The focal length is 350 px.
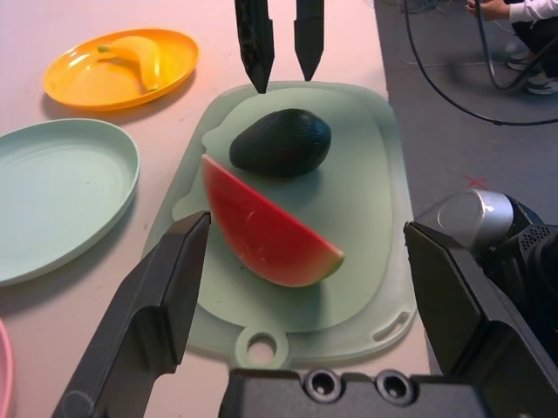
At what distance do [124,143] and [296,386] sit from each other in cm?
34.7

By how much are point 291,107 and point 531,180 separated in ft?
4.69

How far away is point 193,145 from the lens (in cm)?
36.4

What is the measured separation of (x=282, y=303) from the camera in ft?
0.79

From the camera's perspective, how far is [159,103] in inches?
16.64

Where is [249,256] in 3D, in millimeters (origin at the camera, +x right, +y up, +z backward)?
(-20, -32, -243)

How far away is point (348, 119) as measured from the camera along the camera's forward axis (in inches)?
14.79

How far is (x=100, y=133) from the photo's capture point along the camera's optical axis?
0.36 m

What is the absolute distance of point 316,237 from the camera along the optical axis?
0.19 m

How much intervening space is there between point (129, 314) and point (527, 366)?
0.08 m

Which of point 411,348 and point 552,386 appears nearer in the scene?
point 552,386

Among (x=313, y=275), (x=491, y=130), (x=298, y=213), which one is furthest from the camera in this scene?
(x=491, y=130)

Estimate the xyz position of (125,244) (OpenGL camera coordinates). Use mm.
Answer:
(-129, -28, -288)

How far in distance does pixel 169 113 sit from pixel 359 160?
0.23 meters

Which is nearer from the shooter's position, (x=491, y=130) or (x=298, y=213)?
(x=298, y=213)

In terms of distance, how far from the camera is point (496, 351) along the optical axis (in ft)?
0.26

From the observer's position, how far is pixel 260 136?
0.992 ft

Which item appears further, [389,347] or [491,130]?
[491,130]

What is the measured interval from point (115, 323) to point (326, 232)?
0.22m

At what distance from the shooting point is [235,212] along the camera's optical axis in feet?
0.79

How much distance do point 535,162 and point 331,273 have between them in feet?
5.48

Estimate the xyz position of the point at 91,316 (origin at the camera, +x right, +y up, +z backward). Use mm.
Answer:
(-136, -77, -247)

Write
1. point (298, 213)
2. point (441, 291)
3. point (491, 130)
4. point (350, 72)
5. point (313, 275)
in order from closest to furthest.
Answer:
1. point (441, 291)
2. point (313, 275)
3. point (298, 213)
4. point (350, 72)
5. point (491, 130)
